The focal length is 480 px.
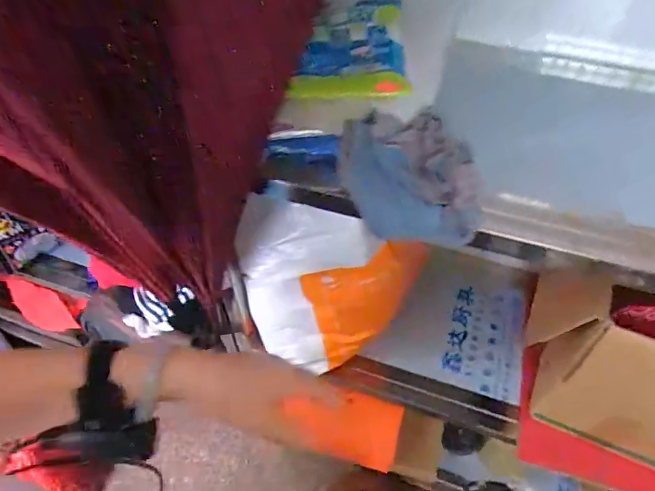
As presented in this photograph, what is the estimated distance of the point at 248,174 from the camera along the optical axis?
54.6 centimetres

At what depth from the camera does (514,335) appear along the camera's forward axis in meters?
0.903

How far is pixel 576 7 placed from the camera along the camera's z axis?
0.640m

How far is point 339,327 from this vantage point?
761 millimetres

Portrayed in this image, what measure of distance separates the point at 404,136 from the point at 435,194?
0.068 m

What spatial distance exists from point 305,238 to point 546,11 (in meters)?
0.446

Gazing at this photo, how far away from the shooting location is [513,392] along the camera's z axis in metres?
0.862

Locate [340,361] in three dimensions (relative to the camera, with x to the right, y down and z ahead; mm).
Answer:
(21, 196, 811)

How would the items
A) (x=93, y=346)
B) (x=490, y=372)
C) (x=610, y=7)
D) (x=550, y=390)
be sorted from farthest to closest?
(x=490, y=372) > (x=550, y=390) > (x=610, y=7) > (x=93, y=346)

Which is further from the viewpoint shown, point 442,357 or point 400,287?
point 442,357

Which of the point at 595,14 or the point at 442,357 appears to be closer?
the point at 595,14

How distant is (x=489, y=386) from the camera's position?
872 millimetres

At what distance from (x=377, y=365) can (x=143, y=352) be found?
0.573 meters

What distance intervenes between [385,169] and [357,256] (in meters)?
0.184

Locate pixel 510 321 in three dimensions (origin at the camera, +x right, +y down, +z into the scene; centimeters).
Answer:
(34.8, 14.5, 91.0)

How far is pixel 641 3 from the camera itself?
0.627 metres

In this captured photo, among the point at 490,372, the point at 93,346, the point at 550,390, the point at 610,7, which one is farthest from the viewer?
the point at 490,372

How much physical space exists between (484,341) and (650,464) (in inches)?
12.20

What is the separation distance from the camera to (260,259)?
0.664 m

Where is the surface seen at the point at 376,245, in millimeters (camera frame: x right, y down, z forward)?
(64, 0, 632)

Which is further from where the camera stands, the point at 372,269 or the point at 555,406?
the point at 555,406

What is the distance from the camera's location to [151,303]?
2.600 ft

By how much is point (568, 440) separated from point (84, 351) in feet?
2.472
